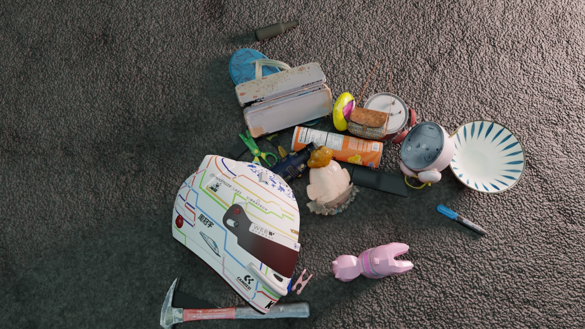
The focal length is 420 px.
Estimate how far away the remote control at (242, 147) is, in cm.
104.9
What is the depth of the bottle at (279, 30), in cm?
112.7
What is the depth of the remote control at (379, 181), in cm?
100.4
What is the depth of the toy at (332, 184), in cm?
95.6
